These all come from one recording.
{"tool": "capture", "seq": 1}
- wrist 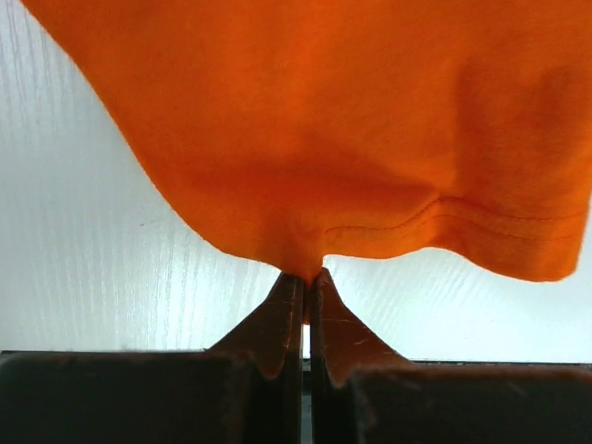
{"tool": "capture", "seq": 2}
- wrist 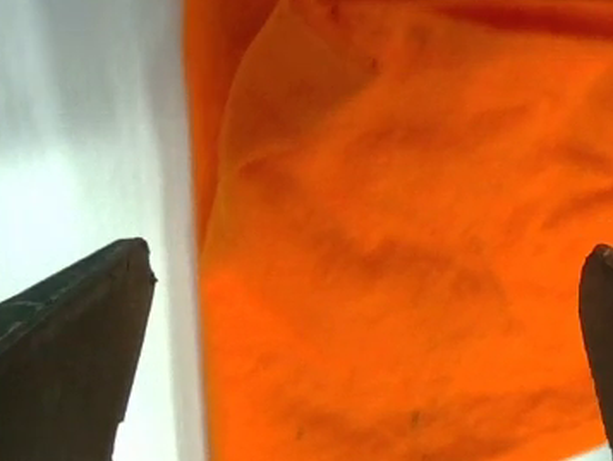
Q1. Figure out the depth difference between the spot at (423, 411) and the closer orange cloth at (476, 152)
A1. Approximately 0.054 meters.

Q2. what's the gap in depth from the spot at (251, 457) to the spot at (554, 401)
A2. Approximately 0.055 meters.

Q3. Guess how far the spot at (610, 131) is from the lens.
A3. Approximately 0.227 meters.

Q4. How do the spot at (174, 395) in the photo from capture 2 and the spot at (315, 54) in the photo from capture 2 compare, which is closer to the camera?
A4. The spot at (315, 54) in the photo from capture 2.

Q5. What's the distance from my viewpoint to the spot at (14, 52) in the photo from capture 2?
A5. Approximately 0.161 meters.

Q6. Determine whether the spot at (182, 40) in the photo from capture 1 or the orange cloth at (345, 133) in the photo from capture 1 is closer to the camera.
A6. The spot at (182, 40) in the photo from capture 1.

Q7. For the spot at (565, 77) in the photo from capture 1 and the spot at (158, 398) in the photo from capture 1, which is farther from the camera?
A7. The spot at (565, 77) in the photo from capture 1.

